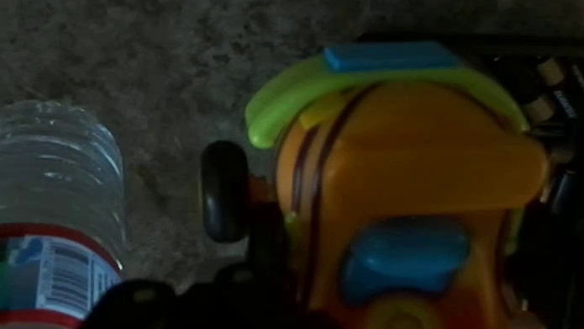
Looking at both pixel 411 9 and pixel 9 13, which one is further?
pixel 411 9

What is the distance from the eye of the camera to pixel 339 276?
14.2cm

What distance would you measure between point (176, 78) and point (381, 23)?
0.312ft

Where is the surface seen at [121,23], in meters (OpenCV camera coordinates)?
(-0.068, -0.056, 0.246)

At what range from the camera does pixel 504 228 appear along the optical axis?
0.15 m

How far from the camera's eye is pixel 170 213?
11.69 inches

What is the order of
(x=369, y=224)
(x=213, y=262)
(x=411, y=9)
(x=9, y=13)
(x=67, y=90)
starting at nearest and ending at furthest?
(x=369, y=224), (x=9, y=13), (x=67, y=90), (x=411, y=9), (x=213, y=262)

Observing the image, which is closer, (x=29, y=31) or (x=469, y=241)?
(x=469, y=241)

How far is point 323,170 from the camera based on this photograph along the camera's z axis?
13.5 cm

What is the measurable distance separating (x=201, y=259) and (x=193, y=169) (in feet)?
0.18

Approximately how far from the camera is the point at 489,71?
297 mm

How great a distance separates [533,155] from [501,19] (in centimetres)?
17.8

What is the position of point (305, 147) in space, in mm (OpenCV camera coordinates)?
(3, -4, 141)

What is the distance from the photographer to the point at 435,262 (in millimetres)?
138

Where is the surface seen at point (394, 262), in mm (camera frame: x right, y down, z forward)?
(23, 22, 137)

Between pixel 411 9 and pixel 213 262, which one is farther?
pixel 213 262

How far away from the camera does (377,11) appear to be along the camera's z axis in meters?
0.28

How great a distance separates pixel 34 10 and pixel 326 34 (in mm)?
120

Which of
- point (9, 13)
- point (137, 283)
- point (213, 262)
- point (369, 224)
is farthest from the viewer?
point (213, 262)

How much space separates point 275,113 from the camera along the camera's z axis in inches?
5.94

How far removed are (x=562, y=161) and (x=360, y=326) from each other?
234mm

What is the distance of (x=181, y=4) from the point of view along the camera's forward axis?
0.816ft

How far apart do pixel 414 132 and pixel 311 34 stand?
0.15 metres
